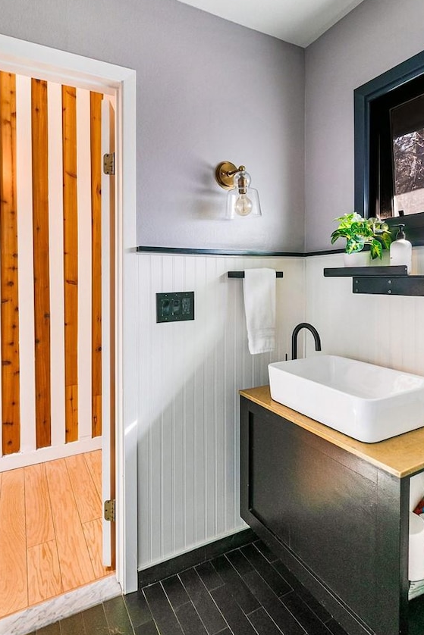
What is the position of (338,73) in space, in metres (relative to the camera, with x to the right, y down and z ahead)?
(0.59, -1.14, 1.76)

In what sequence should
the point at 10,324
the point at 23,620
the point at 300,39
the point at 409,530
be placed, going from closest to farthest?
the point at 409,530 → the point at 23,620 → the point at 300,39 → the point at 10,324

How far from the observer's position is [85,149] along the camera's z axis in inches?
103

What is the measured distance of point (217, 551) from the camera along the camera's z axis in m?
1.78

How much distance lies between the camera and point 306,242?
78.5 inches

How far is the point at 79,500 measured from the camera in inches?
86.5

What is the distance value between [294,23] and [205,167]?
0.82 meters

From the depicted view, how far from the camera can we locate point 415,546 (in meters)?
1.16

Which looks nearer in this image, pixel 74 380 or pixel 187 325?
pixel 187 325

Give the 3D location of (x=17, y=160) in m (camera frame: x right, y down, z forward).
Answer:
(-1.25, -1.01, 2.37)

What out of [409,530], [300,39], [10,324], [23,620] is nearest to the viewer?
[409,530]

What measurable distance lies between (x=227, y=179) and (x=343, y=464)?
124cm

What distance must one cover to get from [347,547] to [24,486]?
76.6 inches

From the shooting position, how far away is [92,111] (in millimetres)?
2609

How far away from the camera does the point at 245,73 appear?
1.76 meters

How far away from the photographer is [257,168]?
1.82 m

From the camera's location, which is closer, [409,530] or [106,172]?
[409,530]

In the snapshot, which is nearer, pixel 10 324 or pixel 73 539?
pixel 73 539

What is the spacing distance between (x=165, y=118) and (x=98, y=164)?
1295 millimetres

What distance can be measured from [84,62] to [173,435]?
1522 mm

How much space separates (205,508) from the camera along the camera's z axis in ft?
5.75

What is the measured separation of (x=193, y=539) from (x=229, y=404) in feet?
2.04

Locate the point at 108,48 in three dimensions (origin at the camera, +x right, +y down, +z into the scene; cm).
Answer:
(-40, -105, 143)
